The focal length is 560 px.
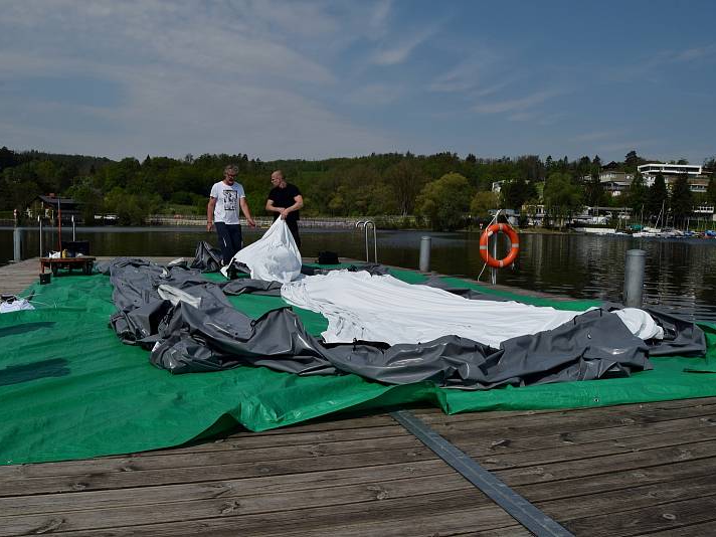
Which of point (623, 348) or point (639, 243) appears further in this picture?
point (639, 243)

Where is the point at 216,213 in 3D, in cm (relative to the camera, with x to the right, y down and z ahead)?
(-222, -86, 873)

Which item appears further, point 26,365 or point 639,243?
point 639,243

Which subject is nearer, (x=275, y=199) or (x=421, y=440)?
(x=421, y=440)

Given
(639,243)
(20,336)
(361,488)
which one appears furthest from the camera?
(639,243)

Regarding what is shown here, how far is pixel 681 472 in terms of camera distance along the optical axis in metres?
2.28

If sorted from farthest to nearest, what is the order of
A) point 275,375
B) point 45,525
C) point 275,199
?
point 275,199
point 275,375
point 45,525

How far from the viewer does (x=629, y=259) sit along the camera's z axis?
6467 millimetres

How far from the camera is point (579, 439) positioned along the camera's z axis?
8.55 feet

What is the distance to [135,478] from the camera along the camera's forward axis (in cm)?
209

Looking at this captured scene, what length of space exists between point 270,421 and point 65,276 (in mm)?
7231

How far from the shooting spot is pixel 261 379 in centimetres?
322

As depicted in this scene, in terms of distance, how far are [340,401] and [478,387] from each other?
0.83 meters

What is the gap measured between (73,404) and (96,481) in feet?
2.89

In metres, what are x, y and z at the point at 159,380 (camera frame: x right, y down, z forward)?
(-1.15, 0.65, 3.22)

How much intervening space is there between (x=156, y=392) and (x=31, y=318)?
2.62 m

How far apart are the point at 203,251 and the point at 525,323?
642cm

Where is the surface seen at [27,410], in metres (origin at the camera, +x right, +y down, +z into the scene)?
(-1.60, 0.69, 2.67)

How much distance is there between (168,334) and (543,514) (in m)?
2.69

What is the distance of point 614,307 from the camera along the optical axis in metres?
4.84

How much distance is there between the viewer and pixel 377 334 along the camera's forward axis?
4.12 meters

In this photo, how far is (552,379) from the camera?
132 inches

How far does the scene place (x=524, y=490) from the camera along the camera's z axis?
2.08 m
